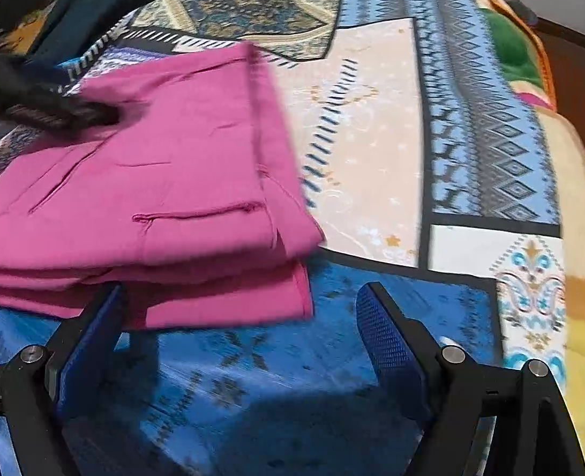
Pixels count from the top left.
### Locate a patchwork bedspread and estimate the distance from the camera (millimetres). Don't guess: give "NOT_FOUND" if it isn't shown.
[384, 103], 216 mm

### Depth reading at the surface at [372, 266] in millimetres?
154 mm

